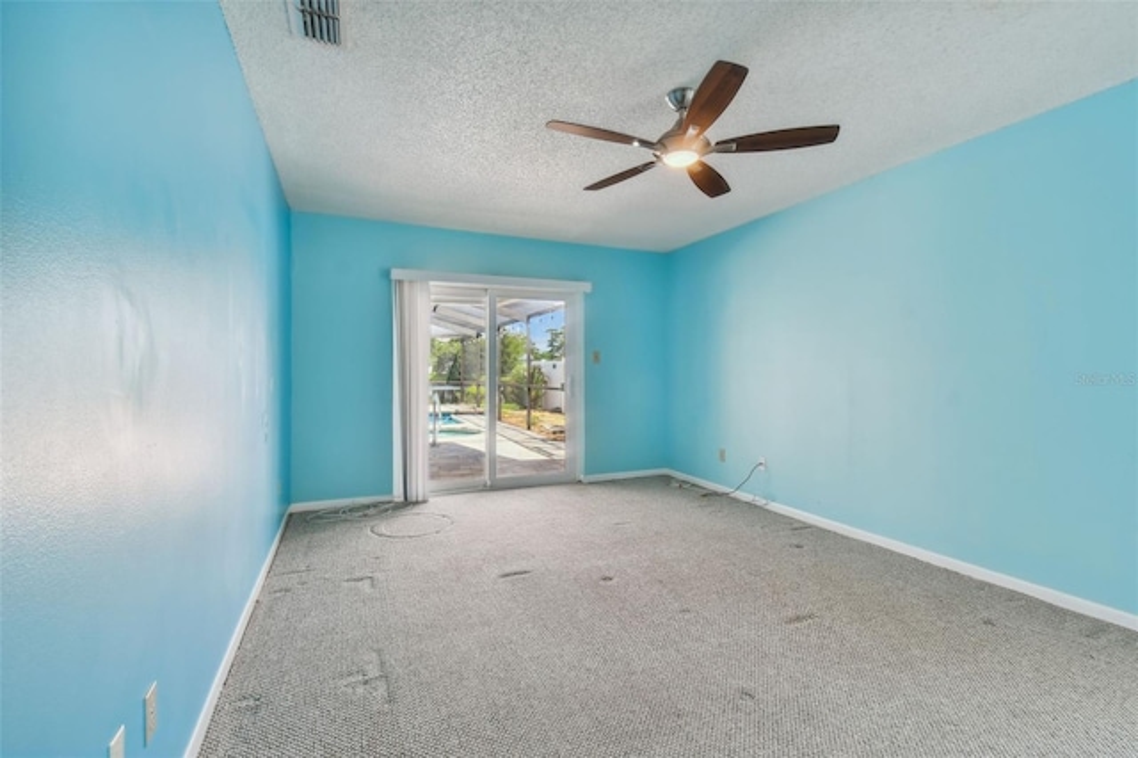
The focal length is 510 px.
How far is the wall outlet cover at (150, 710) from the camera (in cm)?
123.7
